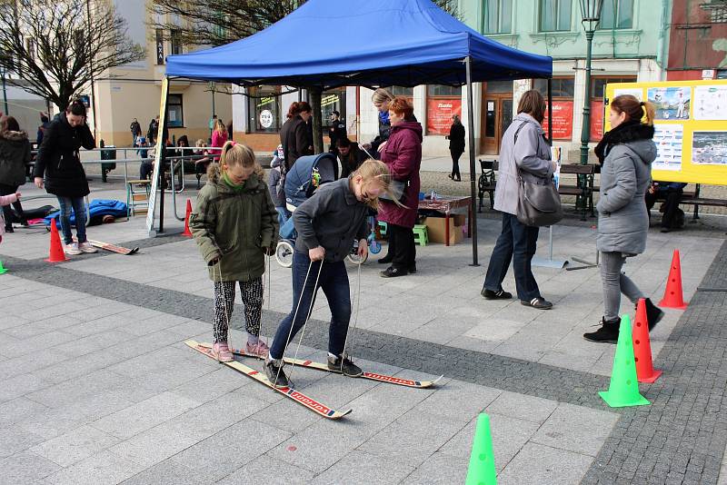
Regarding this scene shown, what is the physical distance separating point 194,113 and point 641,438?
37446 millimetres

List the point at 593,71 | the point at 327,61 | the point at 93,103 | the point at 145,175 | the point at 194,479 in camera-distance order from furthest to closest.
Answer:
the point at 93,103
the point at 593,71
the point at 145,175
the point at 327,61
the point at 194,479

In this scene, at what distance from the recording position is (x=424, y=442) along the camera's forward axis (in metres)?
4.00

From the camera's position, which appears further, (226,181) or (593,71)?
(593,71)

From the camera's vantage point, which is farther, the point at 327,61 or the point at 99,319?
the point at 327,61

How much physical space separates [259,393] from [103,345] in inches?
66.0

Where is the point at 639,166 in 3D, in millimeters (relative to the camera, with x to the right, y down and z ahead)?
(2039, -561, 5316)

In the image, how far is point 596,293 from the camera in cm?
720

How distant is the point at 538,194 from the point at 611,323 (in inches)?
54.7

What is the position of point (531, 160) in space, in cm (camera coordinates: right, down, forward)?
(150, -74, 644)

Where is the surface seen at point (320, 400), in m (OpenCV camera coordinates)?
(-0.28, 1.01, 4.60)

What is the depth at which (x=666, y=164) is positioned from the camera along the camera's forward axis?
33.0ft

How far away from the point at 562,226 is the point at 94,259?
692 cm

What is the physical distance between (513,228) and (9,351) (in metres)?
4.38

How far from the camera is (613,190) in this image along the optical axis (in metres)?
5.32

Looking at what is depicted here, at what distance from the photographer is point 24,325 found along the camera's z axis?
6.21m

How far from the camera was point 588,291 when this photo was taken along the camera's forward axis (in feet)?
24.0

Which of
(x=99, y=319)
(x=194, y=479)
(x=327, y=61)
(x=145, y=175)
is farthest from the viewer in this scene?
(x=145, y=175)

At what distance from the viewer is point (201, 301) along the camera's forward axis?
6984 mm

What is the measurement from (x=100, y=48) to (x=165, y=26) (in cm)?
788

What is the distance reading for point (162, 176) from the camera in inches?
419

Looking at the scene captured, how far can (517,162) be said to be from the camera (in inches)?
256

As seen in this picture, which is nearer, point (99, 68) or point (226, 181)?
point (226, 181)
